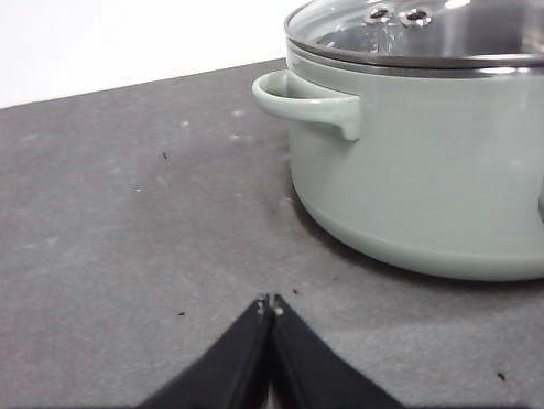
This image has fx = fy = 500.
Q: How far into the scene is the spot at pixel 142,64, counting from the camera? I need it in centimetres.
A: Around 75.9 centimetres.
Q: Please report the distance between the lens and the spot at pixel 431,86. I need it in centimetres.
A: Around 23.6 centimetres.
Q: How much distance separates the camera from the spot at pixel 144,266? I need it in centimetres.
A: Around 36.2 centimetres.
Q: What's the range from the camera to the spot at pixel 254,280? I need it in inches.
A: Around 13.1 inches.
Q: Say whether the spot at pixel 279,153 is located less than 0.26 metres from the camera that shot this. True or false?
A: False.
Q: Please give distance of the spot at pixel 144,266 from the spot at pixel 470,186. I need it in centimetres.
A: Around 22.8 centimetres.
